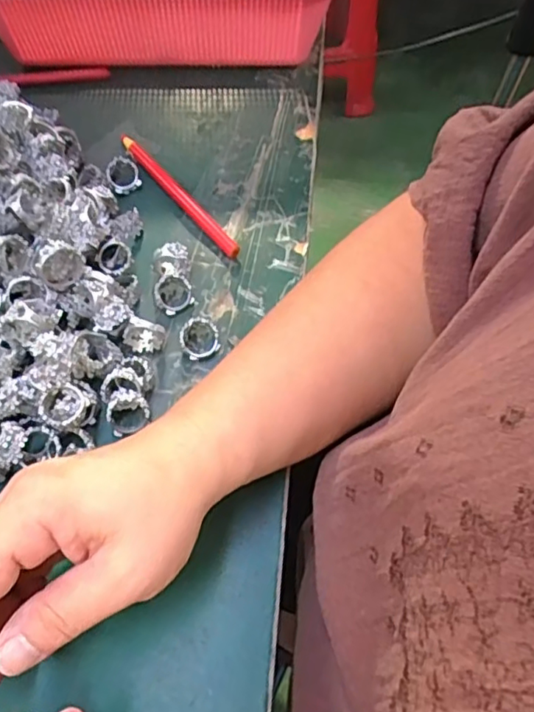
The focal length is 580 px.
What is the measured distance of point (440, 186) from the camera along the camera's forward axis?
27.7 centimetres

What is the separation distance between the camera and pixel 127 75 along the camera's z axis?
0.453 meters

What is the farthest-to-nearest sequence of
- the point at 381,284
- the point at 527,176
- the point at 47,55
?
the point at 47,55 → the point at 381,284 → the point at 527,176

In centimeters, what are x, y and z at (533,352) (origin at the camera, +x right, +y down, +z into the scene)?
(8.1, -0.1, 18.7)

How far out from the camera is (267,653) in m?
0.256

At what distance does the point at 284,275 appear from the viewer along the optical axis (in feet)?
1.189

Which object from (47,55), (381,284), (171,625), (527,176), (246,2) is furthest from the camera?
(47,55)

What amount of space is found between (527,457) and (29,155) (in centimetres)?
32.5

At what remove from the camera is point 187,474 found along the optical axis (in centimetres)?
22.8

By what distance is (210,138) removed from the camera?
419 mm

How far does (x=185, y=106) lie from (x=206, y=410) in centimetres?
29.2

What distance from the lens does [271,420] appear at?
0.253 m

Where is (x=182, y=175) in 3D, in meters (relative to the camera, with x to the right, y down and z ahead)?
(-0.060, -0.127, 0.399)

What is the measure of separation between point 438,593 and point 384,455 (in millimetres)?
52

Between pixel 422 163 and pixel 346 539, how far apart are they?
143.3cm

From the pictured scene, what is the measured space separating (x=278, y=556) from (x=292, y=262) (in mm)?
179

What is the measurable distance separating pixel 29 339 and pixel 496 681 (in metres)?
0.249

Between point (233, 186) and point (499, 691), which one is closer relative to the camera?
point (499, 691)

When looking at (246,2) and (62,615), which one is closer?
(62,615)

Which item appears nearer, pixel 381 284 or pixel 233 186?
pixel 381 284

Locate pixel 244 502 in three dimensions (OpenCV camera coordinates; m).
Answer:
(-0.012, 0.072, 0.288)

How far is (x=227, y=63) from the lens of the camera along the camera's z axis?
1.479 ft

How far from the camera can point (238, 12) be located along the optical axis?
402 mm
